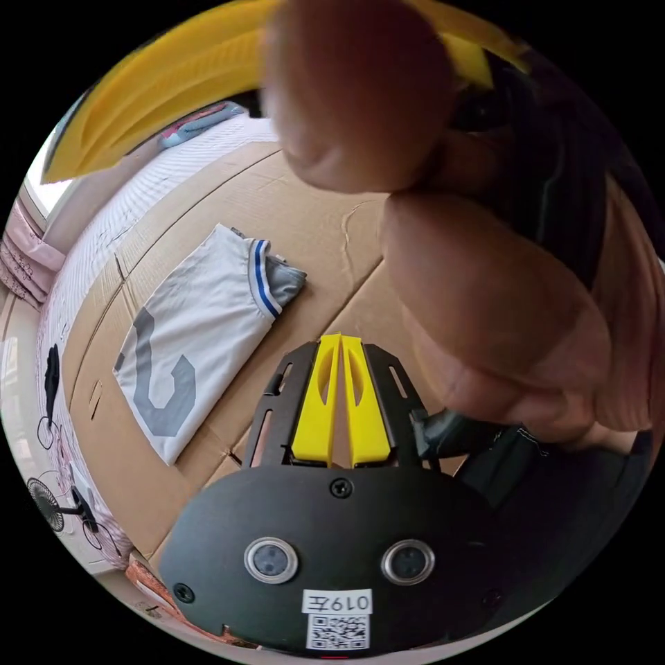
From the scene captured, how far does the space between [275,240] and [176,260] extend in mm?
226

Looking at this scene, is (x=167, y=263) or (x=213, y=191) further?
(x=213, y=191)

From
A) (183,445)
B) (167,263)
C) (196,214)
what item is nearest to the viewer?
(183,445)

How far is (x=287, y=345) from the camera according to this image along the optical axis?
24.6 centimetres

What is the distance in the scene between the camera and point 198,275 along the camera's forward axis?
25.4cm

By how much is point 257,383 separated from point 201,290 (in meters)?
0.165

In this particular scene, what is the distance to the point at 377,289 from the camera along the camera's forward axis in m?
0.269

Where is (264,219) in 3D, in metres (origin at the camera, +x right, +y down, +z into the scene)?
(-0.139, -0.229, 0.324)

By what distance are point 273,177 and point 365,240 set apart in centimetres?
32.4

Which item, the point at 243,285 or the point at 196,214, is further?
the point at 196,214

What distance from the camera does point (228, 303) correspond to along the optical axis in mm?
235

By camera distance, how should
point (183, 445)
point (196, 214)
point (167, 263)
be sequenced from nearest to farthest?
point (183, 445) → point (167, 263) → point (196, 214)

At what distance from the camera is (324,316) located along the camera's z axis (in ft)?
0.846

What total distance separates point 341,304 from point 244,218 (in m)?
0.283

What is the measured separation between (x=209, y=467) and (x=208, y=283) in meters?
0.264

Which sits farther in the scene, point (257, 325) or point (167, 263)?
point (167, 263)

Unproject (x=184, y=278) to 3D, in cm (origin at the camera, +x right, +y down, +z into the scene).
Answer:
(-24.4, -9.4, 25.0)

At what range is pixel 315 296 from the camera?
267 mm

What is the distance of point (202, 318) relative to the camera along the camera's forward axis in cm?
23.6

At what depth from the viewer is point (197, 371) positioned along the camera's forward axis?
0.728 feet

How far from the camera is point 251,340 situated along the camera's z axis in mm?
227

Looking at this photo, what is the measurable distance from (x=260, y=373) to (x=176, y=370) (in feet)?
0.441

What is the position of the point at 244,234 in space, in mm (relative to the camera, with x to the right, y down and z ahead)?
(-171, -192, 314)
